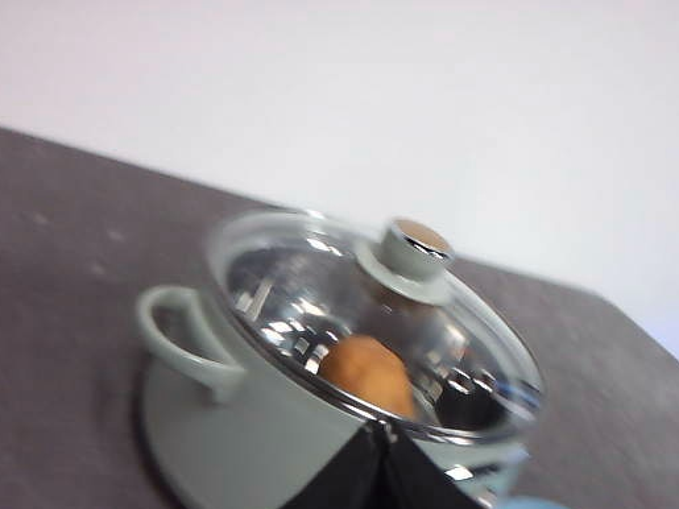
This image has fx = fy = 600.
> Along the tool's pointing axis, how far past the tip is the steamer? (in centimetres)
Roughly 14.2 centimetres ahead of the tips.
> What forward distance along the approach axis separates the fingertips from the orange-brown potato? (in centimetres)
That'd be 22.3 centimetres.
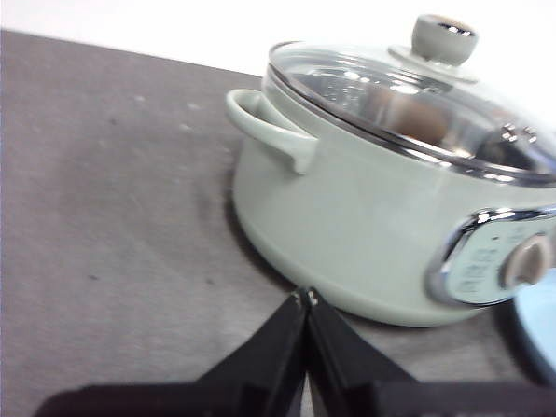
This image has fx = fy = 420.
> Along the tool's pointing axis, how far past the tip is the steamer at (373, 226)? (in centimetres)
Roughly 11.5 centimetres ahead of the tips.
